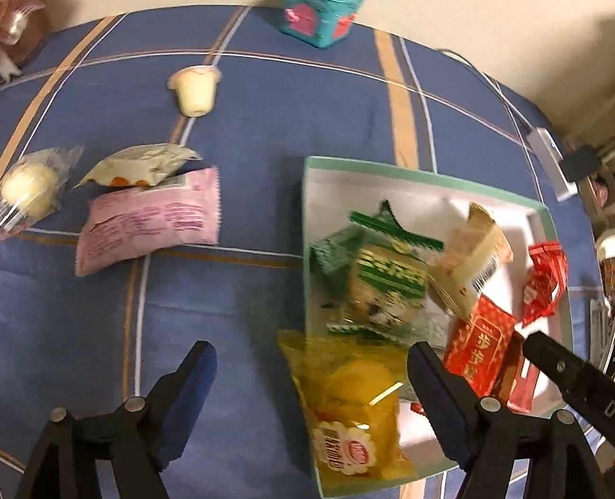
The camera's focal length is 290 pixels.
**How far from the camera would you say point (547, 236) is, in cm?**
25.4 cm

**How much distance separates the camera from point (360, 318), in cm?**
15.6 cm

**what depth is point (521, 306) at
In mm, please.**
238 mm

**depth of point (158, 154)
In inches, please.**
6.7 in

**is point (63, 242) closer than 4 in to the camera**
no

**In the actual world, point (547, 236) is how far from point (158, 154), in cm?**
38.9 cm

